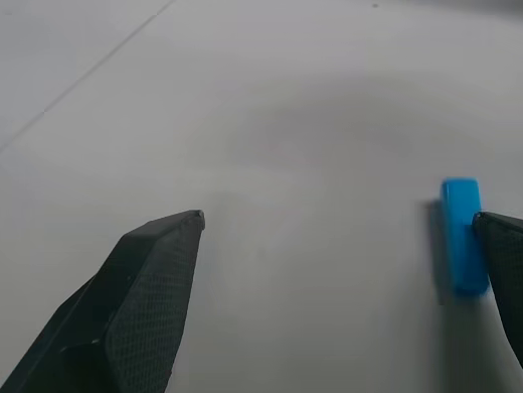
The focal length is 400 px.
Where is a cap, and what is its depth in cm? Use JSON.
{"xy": [462, 236], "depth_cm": 10.5}
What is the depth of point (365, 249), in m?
0.115
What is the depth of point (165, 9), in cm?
23.3
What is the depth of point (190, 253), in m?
0.093
